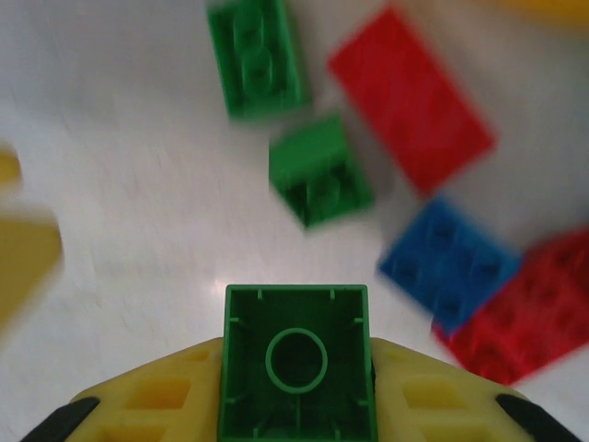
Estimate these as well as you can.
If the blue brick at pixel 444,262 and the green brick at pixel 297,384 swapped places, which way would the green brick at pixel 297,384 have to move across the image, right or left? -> right
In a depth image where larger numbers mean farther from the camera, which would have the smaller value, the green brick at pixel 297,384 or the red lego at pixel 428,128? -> the green brick
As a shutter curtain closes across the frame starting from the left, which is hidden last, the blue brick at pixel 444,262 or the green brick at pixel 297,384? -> the blue brick
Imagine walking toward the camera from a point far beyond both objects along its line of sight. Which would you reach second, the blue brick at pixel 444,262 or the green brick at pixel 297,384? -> the green brick
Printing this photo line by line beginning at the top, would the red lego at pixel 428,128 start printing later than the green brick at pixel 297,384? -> no
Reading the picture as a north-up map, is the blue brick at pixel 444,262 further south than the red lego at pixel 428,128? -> yes
